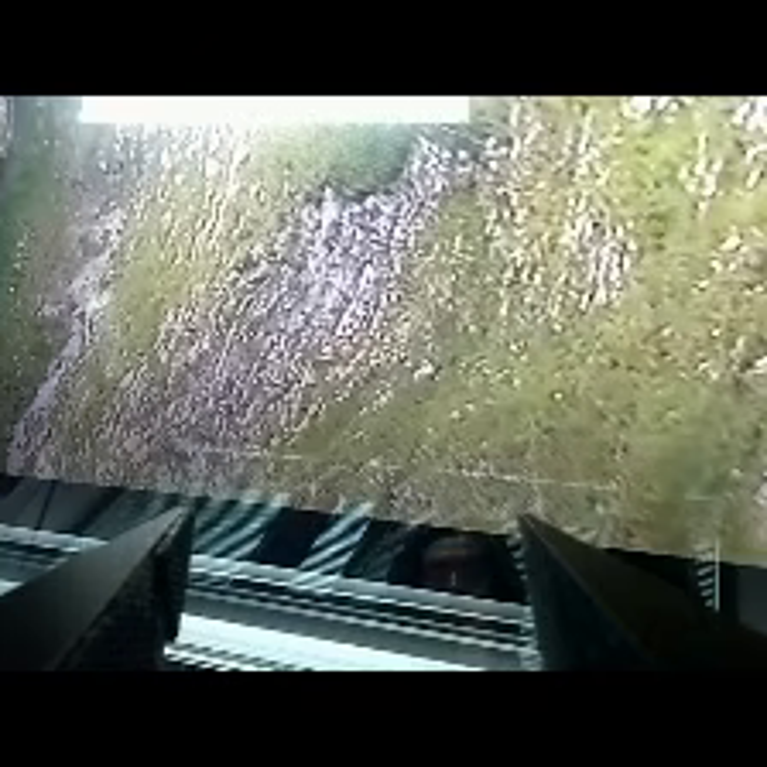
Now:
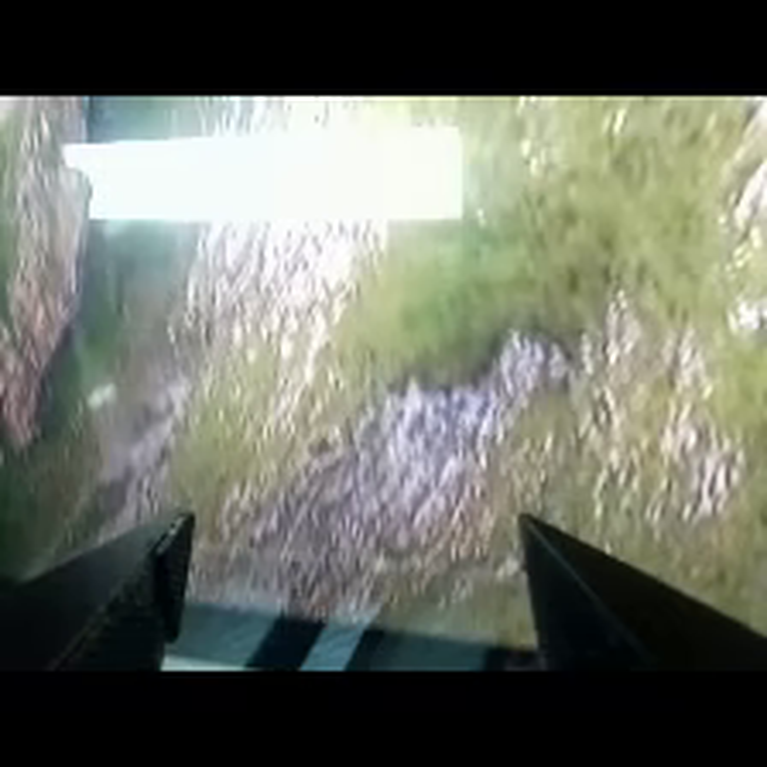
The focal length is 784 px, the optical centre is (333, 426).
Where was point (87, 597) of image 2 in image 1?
on the gripper
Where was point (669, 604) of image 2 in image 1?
on the gripper
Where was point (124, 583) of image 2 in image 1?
on the gripper
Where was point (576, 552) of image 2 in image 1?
on the gripper
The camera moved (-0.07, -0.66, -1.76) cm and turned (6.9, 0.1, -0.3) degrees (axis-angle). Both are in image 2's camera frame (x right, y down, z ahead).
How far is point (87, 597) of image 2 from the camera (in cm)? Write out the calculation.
In image 1: it moves with the camera, so can't triangulate
Estimated depth: about 11.8 cm
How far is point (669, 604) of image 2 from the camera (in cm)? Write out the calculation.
In image 1: it moves with the camera, so can't triangulate
Estimated depth: about 12.0 cm
